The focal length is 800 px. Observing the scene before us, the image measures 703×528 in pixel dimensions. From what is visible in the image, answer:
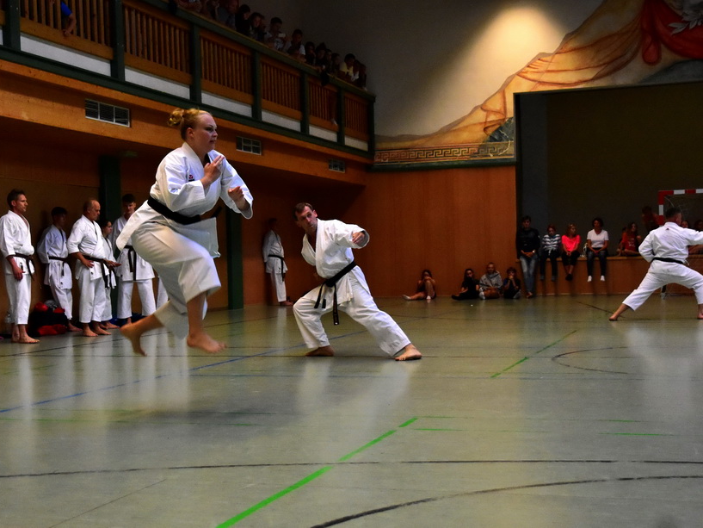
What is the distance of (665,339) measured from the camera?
678 centimetres

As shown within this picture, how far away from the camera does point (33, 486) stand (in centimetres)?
259

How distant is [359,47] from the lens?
1710 cm

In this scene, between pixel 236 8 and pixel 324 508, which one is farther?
pixel 236 8

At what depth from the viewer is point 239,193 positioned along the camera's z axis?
4325 mm

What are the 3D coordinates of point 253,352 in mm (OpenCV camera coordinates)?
(-815, 736, 6635)

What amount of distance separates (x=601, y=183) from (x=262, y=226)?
317 inches

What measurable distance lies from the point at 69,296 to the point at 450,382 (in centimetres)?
602

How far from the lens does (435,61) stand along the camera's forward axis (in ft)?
54.6

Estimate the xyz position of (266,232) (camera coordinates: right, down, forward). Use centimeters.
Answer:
(-164, -60, 1543)

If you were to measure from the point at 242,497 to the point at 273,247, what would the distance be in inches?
510

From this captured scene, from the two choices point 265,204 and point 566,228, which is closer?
point 265,204

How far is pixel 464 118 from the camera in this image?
16.5m

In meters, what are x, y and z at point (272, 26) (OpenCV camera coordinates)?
(-1.40, -4.19, 14.09)

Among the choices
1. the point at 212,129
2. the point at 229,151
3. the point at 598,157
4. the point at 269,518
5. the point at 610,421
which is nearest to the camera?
the point at 269,518

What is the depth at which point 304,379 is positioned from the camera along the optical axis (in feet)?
16.2

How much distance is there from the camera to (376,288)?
17367 millimetres

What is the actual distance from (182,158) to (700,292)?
22.6 feet

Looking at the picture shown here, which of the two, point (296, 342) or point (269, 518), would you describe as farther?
point (296, 342)

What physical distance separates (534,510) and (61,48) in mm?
7884

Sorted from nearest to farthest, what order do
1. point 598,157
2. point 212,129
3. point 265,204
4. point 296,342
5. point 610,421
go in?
point 610,421 → point 212,129 → point 296,342 → point 265,204 → point 598,157

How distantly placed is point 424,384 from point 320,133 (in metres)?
10.7

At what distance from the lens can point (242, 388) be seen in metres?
4.62
